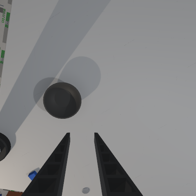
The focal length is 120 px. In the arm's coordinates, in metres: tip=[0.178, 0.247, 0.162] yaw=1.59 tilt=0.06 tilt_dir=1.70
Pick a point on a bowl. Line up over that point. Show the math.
Bowl: pixel (62, 100)
Spot straight below the gripper: (77, 98)
Offset right in the picture ~ -0.042 m
Offset up in the picture ~ -0.008 m
Picture right, in the arm's axes = (cos(yaw), sin(yaw)) = (cos(1.59), sin(1.59)) = (-0.019, 1.000)
Picture up, in the arm's axes = (-sin(yaw), cos(yaw)) = (-1.000, -0.019)
Move = offset right * picture right + offset up * picture up = -0.042 * (-0.019, 1.000) + (-0.008) * (-1.000, -0.019) = (0.009, -0.042) m
New position = tip + move = (0.178, 0.247) + (0.009, -0.042) = (0.187, 0.205) m
Distance to move = sqrt(0.009**2 + (-0.042)**2) = 0.043 m
Lined up before the move (within 0.02 m)? 0.043 >= 0.02, so no
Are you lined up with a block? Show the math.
Block: pixel (32, 175)
Spot straight below the gripper: (77, 98)
Offset right in the picture ~ -0.141 m
Offset up in the picture ~ -0.239 m
Picture right, in the arm's axes = (cos(yaw), sin(yaw)) = (cos(1.59), sin(1.59)) = (-0.019, 1.000)
Picture up, in the arm's axes = (-sin(yaw), cos(yaw)) = (-1.000, -0.019)
Move = offset right * picture right + offset up * picture up = -0.141 * (-0.019, 1.000) + (-0.239) * (-1.000, -0.019) = (0.242, -0.136) m
New position = tip + move = (0.178, 0.247) + (0.242, -0.136) = (0.420, 0.111) m
Distance to move = sqrt(0.242**2 + (-0.136)**2) = 0.278 m
Lined up (within 0.02 m)? 0.278 >= 0.02, so no
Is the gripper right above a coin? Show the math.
Coin: pixel (85, 190)
Spot straight below the gripper: (77, 98)
Offset right in the picture ~ 0.023 m
Offset up in the picture ~ -0.326 m
Picture right, in the arm's axes = (cos(yaw), sin(yaw)) = (cos(1.59), sin(1.59)) = (-0.019, 1.000)
Picture up, in the arm's axes = (-sin(yaw), cos(yaw)) = (-1.000, -0.019)
Move = offset right * picture right + offset up * picture up = 0.023 * (-0.019, 1.000) + (-0.326) * (-1.000, -0.019) = (0.326, 0.029) m
New position = tip + move = (0.178, 0.247) + (0.326, 0.029) = (0.504, 0.276) m
Distance to move = sqrt(0.326**2 + 0.029**2) = 0.327 m
Lined up (within 0.02 m)? 0.327 >= 0.02, so no
